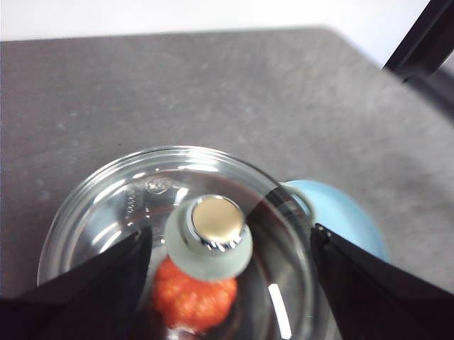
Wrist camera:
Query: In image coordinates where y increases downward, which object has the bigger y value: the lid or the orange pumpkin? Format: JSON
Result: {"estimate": "the orange pumpkin"}
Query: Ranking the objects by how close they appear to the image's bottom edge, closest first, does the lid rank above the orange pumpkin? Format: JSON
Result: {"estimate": "no"}
